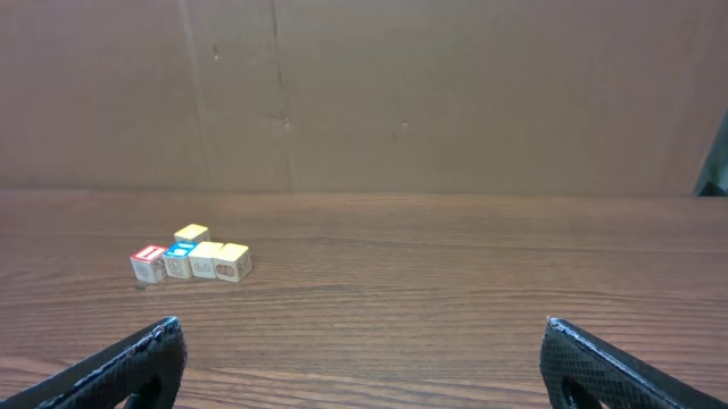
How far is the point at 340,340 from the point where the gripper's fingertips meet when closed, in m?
0.26

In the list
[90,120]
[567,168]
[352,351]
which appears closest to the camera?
[352,351]

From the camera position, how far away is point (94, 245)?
0.50 m

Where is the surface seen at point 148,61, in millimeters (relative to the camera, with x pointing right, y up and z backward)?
(-336, 224, -579)

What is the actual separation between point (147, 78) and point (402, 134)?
0.42 meters

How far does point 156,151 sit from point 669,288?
2.480 ft

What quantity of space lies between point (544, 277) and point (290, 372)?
0.29 metres

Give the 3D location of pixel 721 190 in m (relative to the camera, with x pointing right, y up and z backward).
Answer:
(0.625, 0.022, -0.634)

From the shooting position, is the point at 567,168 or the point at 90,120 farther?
the point at 90,120

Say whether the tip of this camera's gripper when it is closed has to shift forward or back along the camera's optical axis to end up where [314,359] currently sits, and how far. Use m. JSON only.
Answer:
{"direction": "forward", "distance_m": 0.224}

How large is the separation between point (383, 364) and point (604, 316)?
0.730 ft

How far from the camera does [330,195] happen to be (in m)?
0.63

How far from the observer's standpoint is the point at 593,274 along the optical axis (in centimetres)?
41.4

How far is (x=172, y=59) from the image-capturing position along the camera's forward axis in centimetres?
57.4

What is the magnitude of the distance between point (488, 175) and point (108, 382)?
0.61 metres

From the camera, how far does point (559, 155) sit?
0.59 meters

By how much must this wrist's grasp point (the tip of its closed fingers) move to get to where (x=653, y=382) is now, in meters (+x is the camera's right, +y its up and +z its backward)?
(0.050, 0.005, 0.033)

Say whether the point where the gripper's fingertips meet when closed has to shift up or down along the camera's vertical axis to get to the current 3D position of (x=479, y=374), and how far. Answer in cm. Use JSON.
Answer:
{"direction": "down", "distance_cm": 10.5}

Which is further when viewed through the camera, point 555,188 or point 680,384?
point 555,188

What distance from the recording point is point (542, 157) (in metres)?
0.59

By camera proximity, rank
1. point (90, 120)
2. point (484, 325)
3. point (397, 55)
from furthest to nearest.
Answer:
point (90, 120) > point (397, 55) > point (484, 325)

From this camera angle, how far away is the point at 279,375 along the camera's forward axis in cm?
30.4

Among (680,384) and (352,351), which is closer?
(680,384)

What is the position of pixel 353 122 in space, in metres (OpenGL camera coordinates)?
(-0.012, 0.130, -0.590)

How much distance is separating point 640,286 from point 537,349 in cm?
16.6

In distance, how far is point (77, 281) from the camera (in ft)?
1.40

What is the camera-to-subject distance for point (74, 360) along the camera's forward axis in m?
0.32
